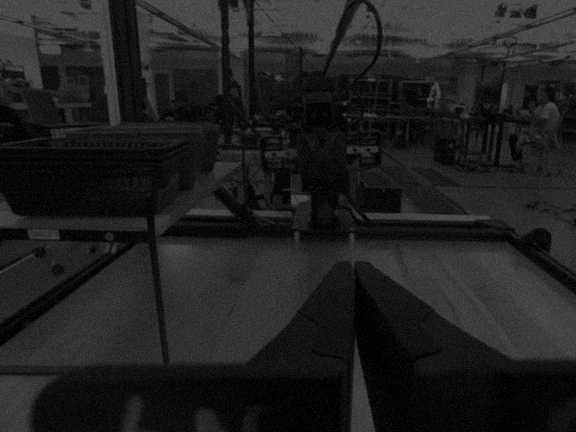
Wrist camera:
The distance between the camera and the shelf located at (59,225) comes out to 0.4 m.
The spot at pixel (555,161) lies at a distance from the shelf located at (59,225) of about 5.3 m.
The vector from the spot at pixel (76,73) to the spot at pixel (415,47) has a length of 3.7 m.
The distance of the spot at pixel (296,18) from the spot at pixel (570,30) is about 3.1 m.
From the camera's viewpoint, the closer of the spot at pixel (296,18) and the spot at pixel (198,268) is the spot at pixel (198,268).
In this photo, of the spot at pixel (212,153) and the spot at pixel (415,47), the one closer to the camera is the spot at pixel (212,153).
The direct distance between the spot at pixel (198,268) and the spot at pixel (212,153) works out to 0.2 m.
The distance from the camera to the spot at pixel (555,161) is 4.4 m.
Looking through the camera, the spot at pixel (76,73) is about 4.3 m away.
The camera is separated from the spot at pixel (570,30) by 4.0 m.
